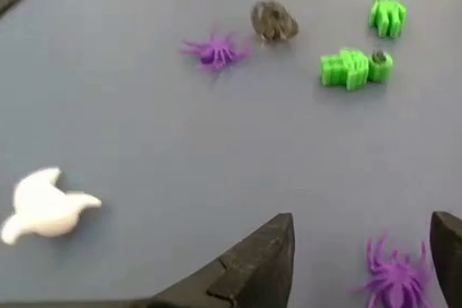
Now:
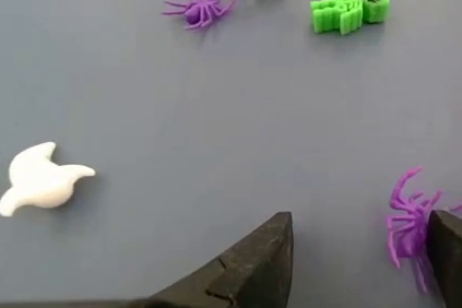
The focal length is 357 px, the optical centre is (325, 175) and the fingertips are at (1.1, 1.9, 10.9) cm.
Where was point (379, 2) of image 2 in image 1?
[383, 64]
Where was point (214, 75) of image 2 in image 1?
[225, 116]
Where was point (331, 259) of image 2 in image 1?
out of view
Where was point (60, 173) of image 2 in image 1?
[66, 201]
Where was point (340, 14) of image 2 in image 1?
[347, 72]
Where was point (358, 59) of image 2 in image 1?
[361, 112]
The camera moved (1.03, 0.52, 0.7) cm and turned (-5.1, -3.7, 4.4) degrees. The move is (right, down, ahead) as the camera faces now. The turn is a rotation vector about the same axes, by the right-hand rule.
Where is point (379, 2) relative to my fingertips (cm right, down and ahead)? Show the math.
In image 1: (383, 64)
Lens distortion: small
Corrected for the turn = (383, 64) rotated by (5.1, 3.7, -4.4) degrees = (399, 21)
Disparity in x = 399 - 379 = 20 px
Pixels from centre = 399 - 325 = 74 px
Depth = (focal length × move right - pixels from centre × move ahead) / disparity = (357 × 1.03 - 74 × 0.7) / 20 = (367.71 - 51.8) / 20 = 315.91 / 20 = 15.8 cm
Right of the camera = (x - centre x) × depth / focal length = (379 - 325) × 15.8 / 357 = 2.4 cm
Down from the camera = (y - centre y) × depth / focal length = (2 - 175) × 15.8 / 357 = -7.7 cm
Offset = (right, down, depth) - fingertips = (2.4, -7.7, 15.8) - (1.1, 1.9, 10.9) = (1.3, -9.6, 4.9) cm
Between the fingers? no
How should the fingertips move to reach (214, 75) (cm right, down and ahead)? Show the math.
In image 1: (225, 116)
Lens distortion: small
Corrected for the turn = (225, 116) rotated by (5.1, 3.7, -4.4) degrees = (242, 91)
Disparity in x = 242 - 214 = 28 px
Pixels from centre = 242 - 325 = -83 px
Depth = (focal length × move right - pixels from centre × move ahead) / disparity = (357 × 1.03 - (-83) × 0.7) / 28 = (367.71 - (-58.1)) / 28 = 425.81 / 28 = 15.2 cm
Right of the camera = (x - centre x) × depth / focal length = (214 - 325) × 15.2 / 357 = -4.7 cm
Down from the camera = (y - centre y) × depth / focal length = (75 - 175) × 15.2 / 357 = -4.3 cm
Offset = (right, down, depth) - fingertips = (-4.7, -4.3, 15.2) - (1.1, 1.9, 10.9) = (-5.8, -6.2, 4.3) cm
Between the fingers? no
